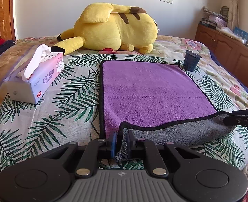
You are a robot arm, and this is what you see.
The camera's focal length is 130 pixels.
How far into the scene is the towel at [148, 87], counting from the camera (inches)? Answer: It's 11.6 in away.
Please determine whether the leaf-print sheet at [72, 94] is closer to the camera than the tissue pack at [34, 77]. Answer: No
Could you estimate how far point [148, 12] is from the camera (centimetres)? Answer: Around 126.5 cm.
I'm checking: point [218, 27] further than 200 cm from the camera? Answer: No
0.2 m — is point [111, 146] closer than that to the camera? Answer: Yes
